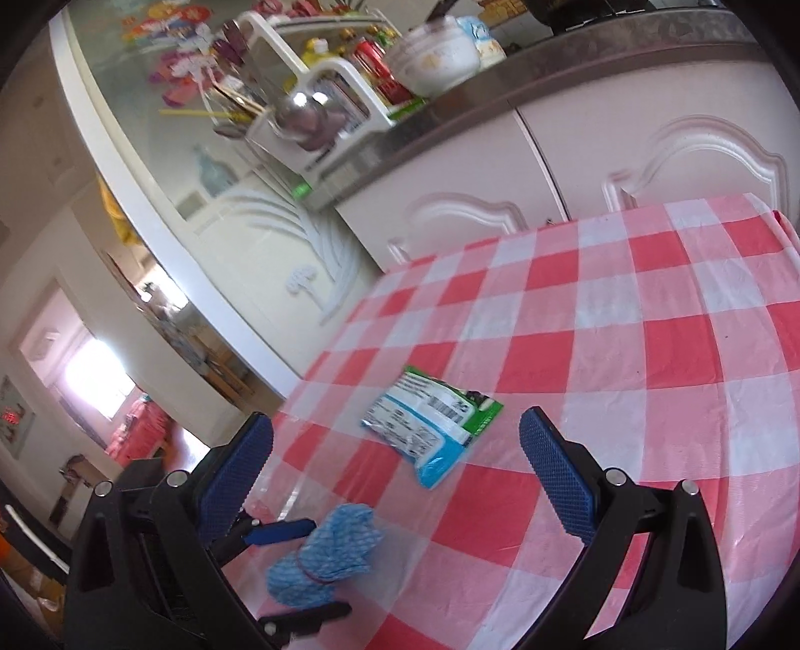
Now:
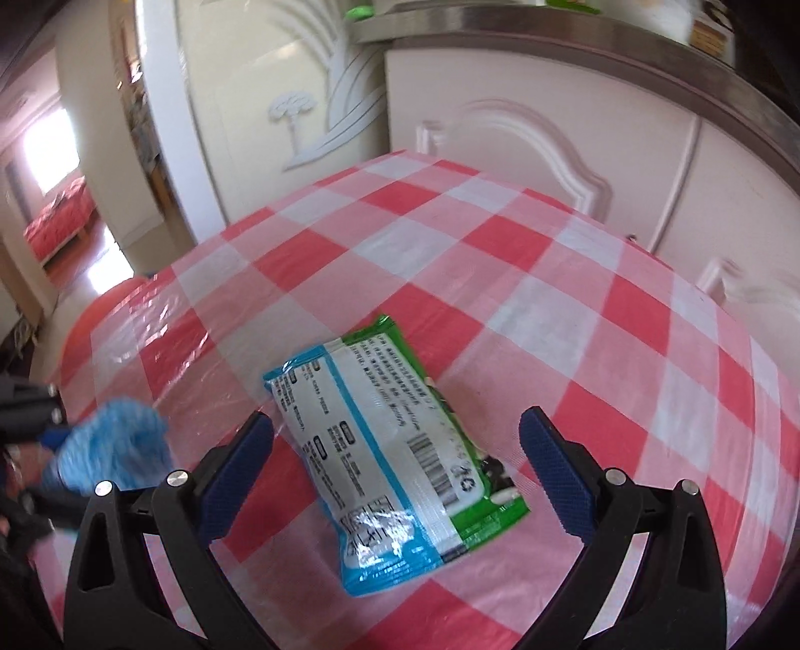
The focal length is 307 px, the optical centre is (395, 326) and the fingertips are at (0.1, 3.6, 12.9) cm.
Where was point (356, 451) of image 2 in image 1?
[405, 417]
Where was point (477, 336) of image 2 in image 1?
[455, 348]
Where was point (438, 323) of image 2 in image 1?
[435, 354]
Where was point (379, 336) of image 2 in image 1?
[406, 374]
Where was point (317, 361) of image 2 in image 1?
[380, 399]
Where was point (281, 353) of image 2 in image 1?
[365, 410]
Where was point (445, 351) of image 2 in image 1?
[441, 364]
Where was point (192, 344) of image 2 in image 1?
[317, 436]
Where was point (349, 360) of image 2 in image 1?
[394, 389]
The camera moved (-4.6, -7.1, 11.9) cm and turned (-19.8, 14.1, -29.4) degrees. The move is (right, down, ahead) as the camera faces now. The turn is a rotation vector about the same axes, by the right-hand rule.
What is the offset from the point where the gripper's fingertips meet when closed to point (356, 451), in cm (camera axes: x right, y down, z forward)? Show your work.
Same point in image 1: (405, 417)
Lens distortion: small
Without the rotation = (405, 417) rotated by (19.8, -14.1, 29.4) degrees = (313, 287)
Parallax in y = 287 - 451 = -164 px
Pixels from centre = 287 - 326 = -39 px
Depth = (focal length * move down - pixels from centre * move ahead) / parallax = (307 * (-7.1) - (-39) * 11.9) / (-164) = (-2179.7 - (-464.1)) / (-164) = -1715.6 / (-164) = 10.5 cm
Right of the camera: about -1.4 cm
Down from the camera: about 4.6 cm
Offset = (right, down, depth) - fingertips = (-1.4, 4.6, 10.5) - (0.1, 3.6, 12.9) = (-1.5, 1.0, -2.4) cm
Would closing now pinch that exact spot? maybe
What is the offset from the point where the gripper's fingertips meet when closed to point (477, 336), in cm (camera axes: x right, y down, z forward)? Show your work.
Same point in image 1: (455, 348)
Lens distortion: small
Without the rotation = (455, 348) rotated by (19.8, -14.1, 29.4) degrees = (390, 252)
Parallax in x = 390 - 477 = -87 px
Pixels from centre = 390 - 395 = -5 px
Depth = (focal length * move right - pixels from centre * move ahead) / parallax = (307 * (-4.6) - (-5) * 11.9) / (-87) = (-1412.2 - (-59.5)) / (-87) = -1352.7 / (-87) = 15.5 cm
Right of the camera = (x - centre x) * depth / focal length = (477 - 395) * 15.5 / 307 = 4.1 cm
Down from the camera = (y - centre y) * depth / focal length = (336 - 326) * 15.5 / 307 = 0.5 cm
Offset = (right, down, depth) - fingertips = (4.1, 0.5, 15.5) - (0.1, 3.6, 12.9) = (4.0, -3.1, 2.6) cm
Would closing now pinch that exact spot? no
